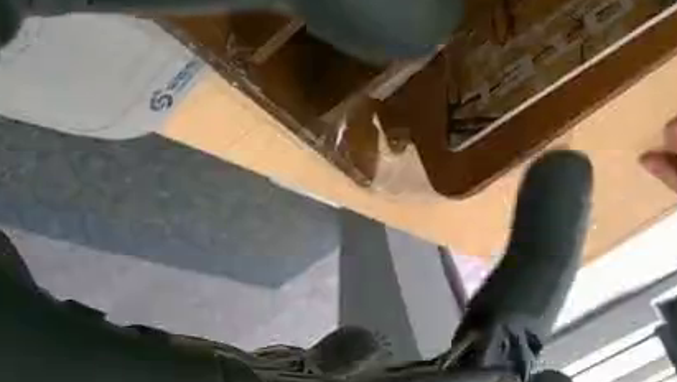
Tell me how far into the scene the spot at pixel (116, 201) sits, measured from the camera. Depth: 161.8 centimetres.
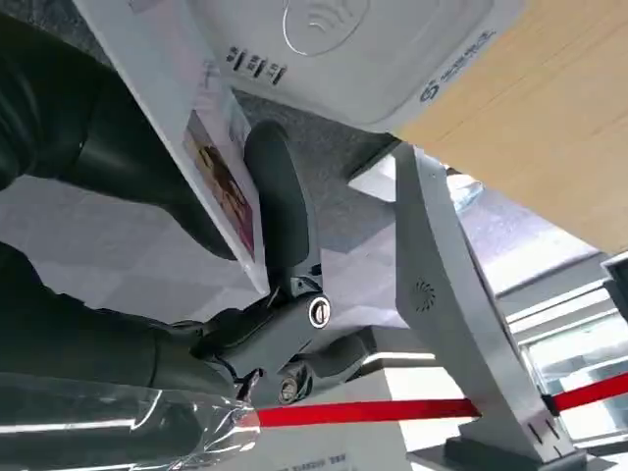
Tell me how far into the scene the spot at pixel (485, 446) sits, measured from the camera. Depth: 104.2 centimetres.
